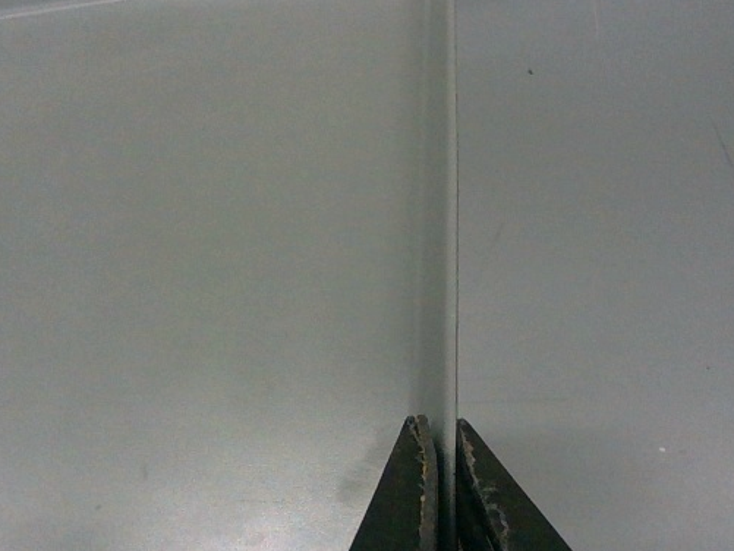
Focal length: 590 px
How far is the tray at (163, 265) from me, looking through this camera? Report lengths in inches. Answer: 5.5
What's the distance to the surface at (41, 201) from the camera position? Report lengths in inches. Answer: 6.3
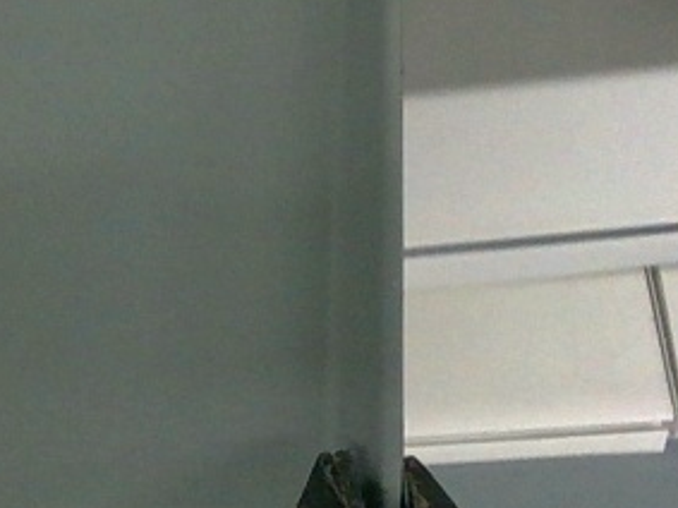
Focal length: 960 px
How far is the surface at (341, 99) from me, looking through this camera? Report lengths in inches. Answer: 5.2
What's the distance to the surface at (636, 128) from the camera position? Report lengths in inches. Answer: 24.3
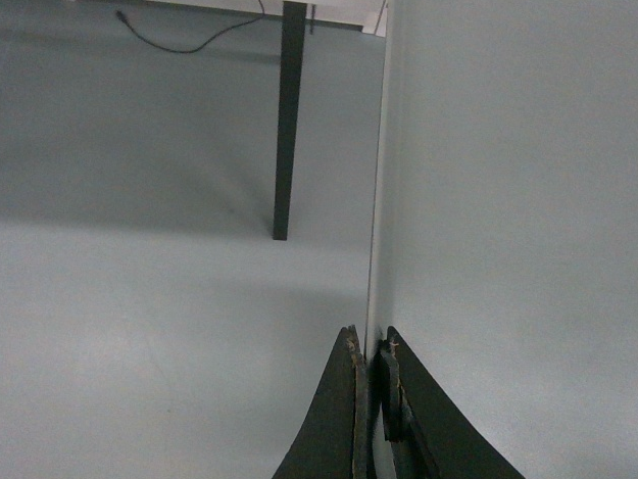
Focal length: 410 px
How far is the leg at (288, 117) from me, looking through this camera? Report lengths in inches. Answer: 28.8
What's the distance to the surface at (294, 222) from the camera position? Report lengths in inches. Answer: 40.7
